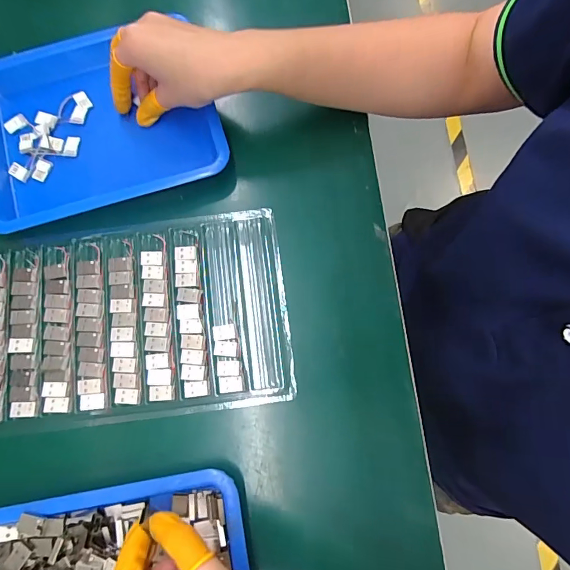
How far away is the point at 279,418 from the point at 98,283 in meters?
0.191

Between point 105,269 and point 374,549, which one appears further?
point 105,269

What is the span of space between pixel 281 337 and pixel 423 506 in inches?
6.66

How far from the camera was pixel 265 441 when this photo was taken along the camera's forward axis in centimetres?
32.1

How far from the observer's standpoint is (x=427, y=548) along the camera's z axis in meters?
0.298

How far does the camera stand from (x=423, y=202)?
1.179 m

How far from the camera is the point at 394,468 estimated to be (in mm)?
318

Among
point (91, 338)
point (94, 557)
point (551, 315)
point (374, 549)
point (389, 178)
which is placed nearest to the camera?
point (551, 315)

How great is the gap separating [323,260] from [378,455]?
0.167 m

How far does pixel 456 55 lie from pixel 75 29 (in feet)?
1.630

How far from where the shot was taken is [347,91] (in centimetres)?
34.9

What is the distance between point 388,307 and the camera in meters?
0.343

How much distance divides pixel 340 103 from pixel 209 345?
235 millimetres

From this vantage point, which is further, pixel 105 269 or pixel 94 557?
pixel 105 269

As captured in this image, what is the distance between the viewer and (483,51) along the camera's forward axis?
33.2 cm

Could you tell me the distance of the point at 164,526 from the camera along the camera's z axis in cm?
23.8

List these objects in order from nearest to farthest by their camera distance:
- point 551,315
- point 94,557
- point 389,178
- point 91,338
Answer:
point 551,315, point 94,557, point 91,338, point 389,178

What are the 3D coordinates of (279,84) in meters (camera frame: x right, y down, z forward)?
(-0.004, -0.160, 0.330)

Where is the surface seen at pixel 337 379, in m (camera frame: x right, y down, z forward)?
(0.043, 0.077, 0.331)

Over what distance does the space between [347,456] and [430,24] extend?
353mm

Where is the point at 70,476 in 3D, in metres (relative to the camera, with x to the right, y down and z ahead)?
(-0.169, 0.151, 0.312)

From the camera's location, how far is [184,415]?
0.324 meters

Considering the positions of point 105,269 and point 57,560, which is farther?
point 105,269
